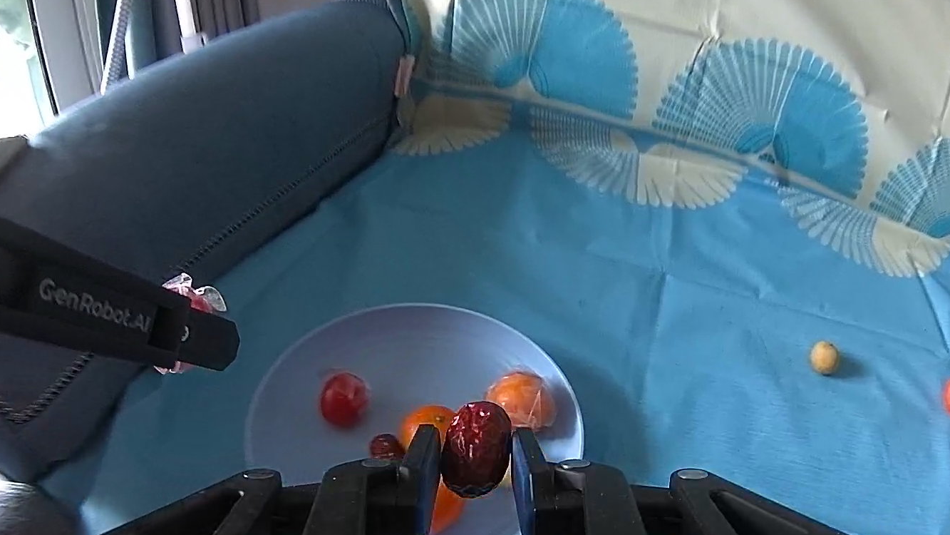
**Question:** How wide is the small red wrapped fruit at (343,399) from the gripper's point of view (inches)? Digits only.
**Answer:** 1.2

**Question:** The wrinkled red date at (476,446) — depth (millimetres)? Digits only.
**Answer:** 125

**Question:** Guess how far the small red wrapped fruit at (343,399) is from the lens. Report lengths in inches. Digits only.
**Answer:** 12.3

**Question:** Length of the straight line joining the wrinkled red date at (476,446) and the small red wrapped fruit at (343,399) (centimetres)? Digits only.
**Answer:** 20.6

